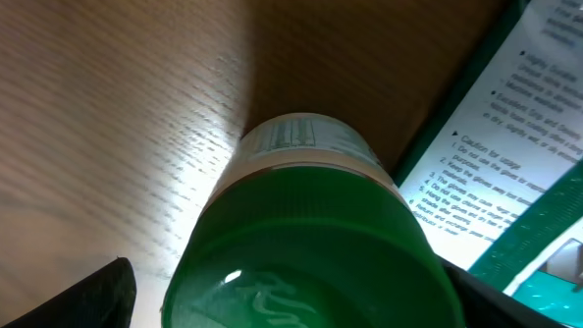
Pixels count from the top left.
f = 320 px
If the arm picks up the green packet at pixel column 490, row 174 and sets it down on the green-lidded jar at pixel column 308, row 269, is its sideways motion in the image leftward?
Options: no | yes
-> yes
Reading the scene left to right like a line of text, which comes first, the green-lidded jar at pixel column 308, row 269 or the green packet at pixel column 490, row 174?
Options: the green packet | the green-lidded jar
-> the green-lidded jar
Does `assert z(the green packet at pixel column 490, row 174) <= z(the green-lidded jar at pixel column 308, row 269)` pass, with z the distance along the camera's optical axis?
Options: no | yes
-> no
